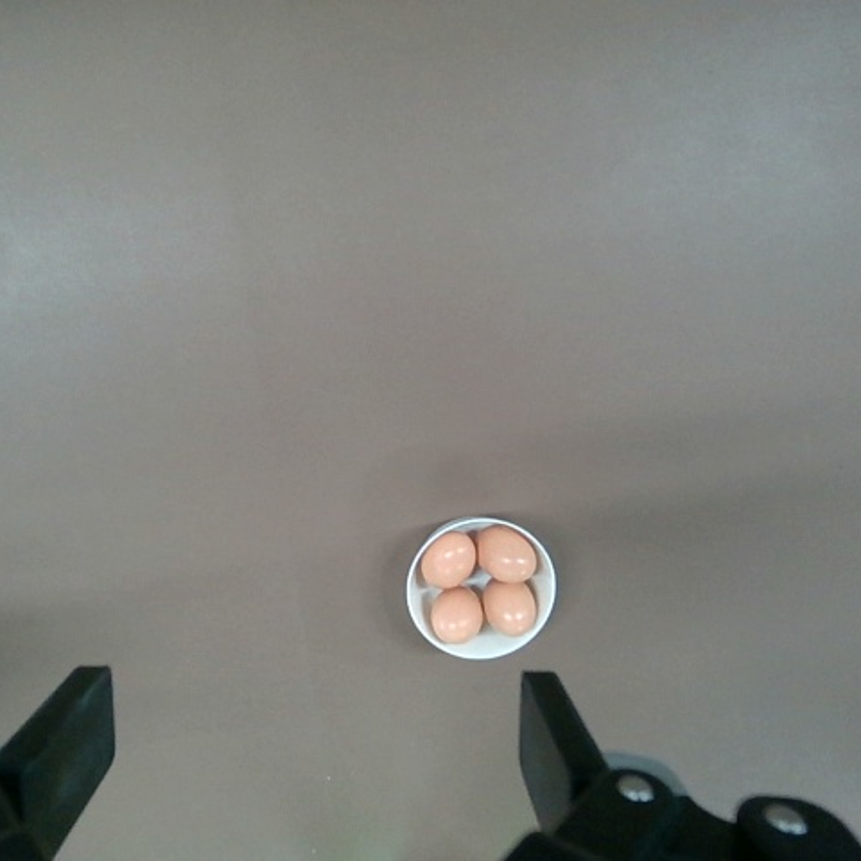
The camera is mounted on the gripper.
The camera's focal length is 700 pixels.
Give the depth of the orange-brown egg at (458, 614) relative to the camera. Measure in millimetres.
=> Somewhere near 547 millimetres.
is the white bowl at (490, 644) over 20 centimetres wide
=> Nope.
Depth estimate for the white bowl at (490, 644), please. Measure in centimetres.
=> Depth: 56.2 centimetres.
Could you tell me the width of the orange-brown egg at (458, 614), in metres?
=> Around 0.041 metres, I'd say.
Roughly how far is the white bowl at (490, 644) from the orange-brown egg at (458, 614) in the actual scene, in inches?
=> Approximately 1.7 inches.
